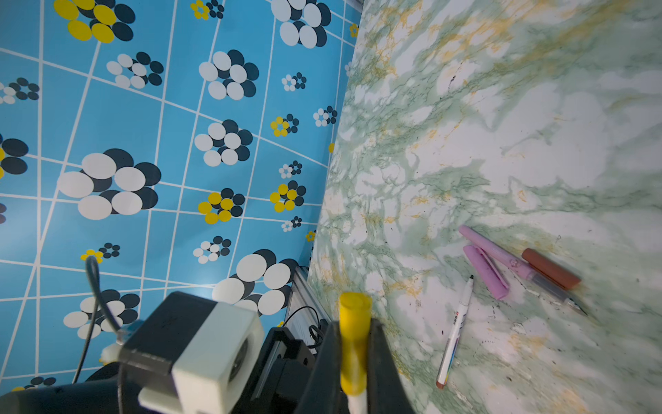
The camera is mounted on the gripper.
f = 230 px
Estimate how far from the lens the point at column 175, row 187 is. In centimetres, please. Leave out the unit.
51.2
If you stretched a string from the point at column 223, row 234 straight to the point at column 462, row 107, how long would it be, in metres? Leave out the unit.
0.582
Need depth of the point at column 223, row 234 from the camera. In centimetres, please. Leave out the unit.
58.6
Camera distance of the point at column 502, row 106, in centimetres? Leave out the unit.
26.0
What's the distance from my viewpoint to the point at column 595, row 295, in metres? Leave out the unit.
0.181
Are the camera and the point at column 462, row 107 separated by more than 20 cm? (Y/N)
Y
